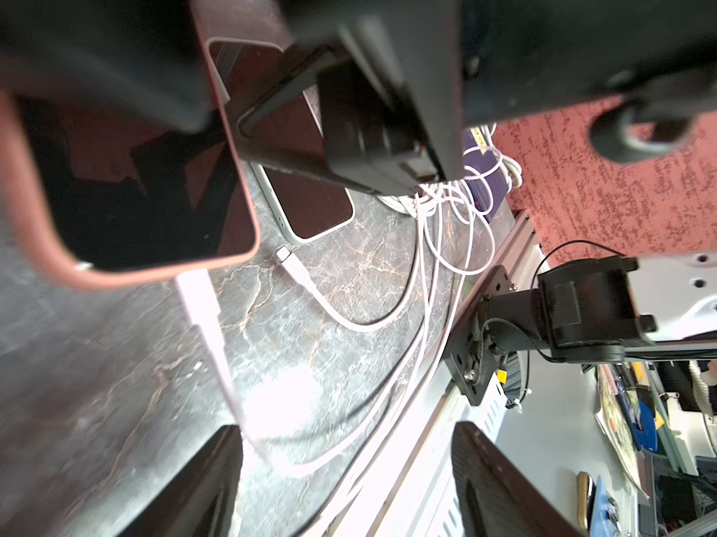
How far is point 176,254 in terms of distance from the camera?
0.297ft

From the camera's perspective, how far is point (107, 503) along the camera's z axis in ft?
0.427

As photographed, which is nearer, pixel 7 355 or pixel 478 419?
pixel 7 355

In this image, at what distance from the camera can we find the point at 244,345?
186 millimetres

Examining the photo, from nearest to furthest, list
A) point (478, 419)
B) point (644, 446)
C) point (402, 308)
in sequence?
point (402, 308)
point (478, 419)
point (644, 446)

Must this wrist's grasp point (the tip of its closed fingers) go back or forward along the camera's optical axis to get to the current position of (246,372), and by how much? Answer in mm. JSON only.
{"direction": "forward", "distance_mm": 88}

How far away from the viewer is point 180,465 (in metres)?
0.151

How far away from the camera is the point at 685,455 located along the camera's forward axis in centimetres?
88.5

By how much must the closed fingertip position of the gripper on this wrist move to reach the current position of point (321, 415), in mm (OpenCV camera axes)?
(-22, 47, 115)

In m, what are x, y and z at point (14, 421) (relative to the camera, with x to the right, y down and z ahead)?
(-0.140, 0.058, 0.117)

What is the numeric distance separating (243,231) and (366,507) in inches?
8.11

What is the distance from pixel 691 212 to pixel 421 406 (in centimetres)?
52.3

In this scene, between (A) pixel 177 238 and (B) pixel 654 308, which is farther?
(B) pixel 654 308

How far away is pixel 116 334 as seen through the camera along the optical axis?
145 millimetres

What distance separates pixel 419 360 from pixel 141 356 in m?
0.222

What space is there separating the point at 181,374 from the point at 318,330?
0.304 feet

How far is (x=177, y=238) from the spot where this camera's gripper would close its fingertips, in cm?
7.9

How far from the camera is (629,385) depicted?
0.733m

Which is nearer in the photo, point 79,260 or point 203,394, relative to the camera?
point 79,260

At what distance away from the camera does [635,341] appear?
240mm

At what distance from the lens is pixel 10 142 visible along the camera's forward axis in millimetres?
60

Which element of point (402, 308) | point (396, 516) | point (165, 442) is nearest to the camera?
point (165, 442)

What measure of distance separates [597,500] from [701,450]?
86.5 cm

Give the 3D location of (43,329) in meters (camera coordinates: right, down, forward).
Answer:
(-0.140, 0.025, 0.128)

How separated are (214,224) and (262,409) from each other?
12.4 cm

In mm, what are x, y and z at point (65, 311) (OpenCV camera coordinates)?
(-136, 19, 134)

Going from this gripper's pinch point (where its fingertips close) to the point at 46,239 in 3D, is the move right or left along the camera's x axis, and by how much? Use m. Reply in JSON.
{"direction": "left", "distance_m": 0.064}
